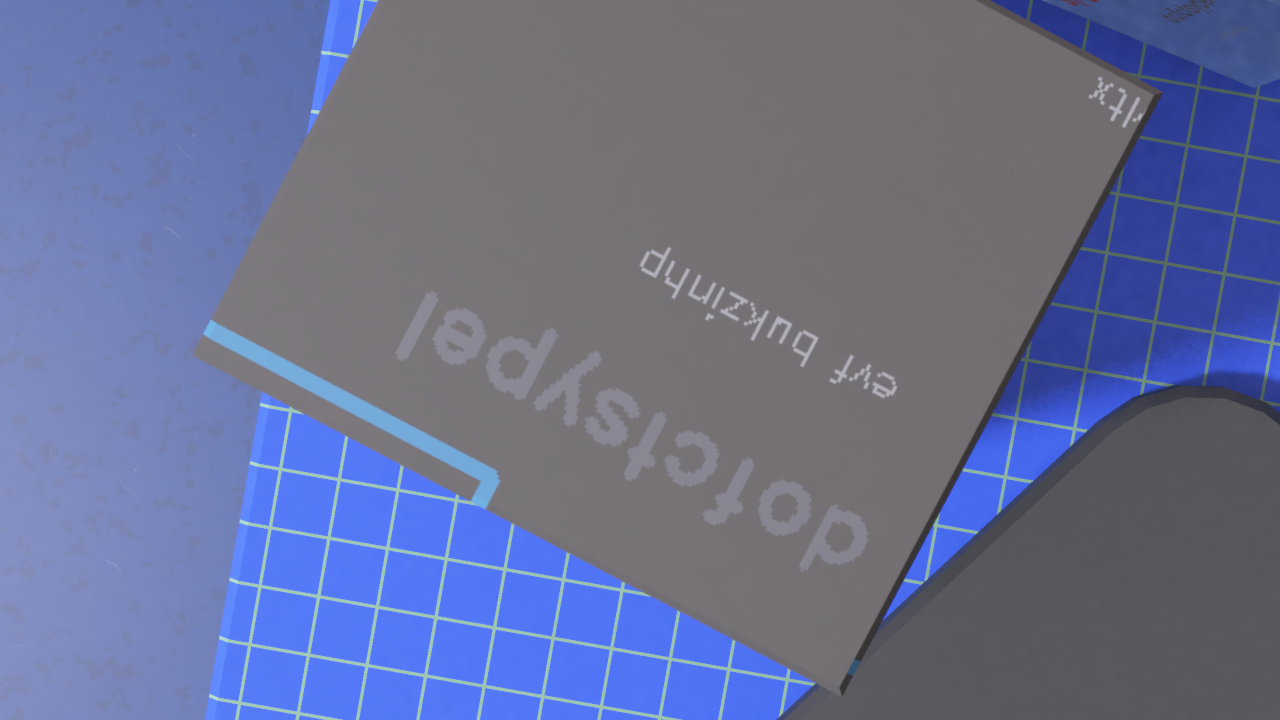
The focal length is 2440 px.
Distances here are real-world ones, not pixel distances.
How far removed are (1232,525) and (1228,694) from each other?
0.031 meters

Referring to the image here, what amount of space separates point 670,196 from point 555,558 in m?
0.229

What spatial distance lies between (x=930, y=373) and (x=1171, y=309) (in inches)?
9.14

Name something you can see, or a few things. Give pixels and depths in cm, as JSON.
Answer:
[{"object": "box", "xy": [686, 277], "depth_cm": 23.5}]

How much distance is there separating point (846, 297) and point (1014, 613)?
0.735ft

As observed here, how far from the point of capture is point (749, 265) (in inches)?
9.24

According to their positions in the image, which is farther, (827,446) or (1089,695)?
(1089,695)

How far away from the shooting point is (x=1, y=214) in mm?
1378

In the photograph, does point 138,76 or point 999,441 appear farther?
point 138,76

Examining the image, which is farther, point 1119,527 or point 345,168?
point 1119,527

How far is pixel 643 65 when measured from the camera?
0.234 meters

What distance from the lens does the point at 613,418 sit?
0.235 metres

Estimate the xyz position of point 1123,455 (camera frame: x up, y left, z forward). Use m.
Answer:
(-0.017, -0.089, 0.446)

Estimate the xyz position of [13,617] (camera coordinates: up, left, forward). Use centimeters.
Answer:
(-14.6, 35.6, 138.4)

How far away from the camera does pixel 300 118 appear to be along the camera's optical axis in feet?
4.518

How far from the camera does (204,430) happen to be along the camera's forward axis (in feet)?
4.533

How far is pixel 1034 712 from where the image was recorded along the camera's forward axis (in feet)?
1.468

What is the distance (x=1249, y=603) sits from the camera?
447 millimetres
